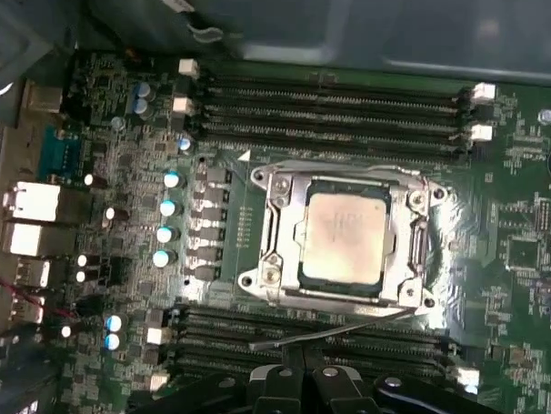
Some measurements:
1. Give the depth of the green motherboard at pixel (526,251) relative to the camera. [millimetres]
183 millimetres
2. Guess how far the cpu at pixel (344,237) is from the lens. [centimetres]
18.2 centimetres
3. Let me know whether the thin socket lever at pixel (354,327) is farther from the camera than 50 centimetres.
no
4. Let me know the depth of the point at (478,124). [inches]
6.8 inches
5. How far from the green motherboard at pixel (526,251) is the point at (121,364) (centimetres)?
22.2 centimetres
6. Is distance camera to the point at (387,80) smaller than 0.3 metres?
yes
